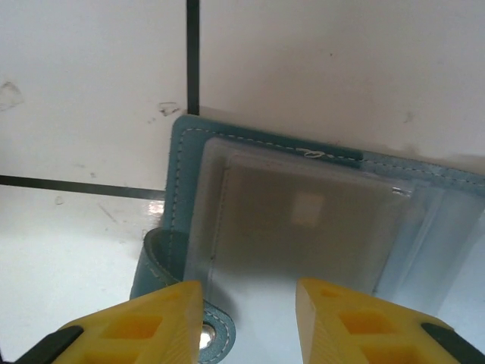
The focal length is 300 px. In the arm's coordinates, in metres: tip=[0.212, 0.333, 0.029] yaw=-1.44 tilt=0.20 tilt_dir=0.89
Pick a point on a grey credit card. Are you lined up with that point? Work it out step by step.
Grey credit card: at (303, 228)
Spot straight below the gripper: (252, 276)
Error right in the picture ≈ 0.017 m
Error up in the picture ≈ 0.019 m
Picture right, in the arm's axes = (cos(yaw), sin(yaw)) = (cos(-1.44), sin(-1.44)) = (0.130, -0.991)
Picture up, in the arm's axes = (-sin(yaw), cos(yaw)) = (0.991, 0.130)
Move = error right × picture right + error up × picture up = 0.017 × (0.130, -0.991) + 0.019 × (0.991, 0.130) = (0.021, -0.014) m
Goal = tip + move = (0.212, 0.333) + (0.021, -0.014) = (0.233, 0.319) m
Distance to move = √(0.021² + (-0.014)²) = 0.025 m
Lined up (within 0.02 m)? 0.025 ≥ 0.02, so no
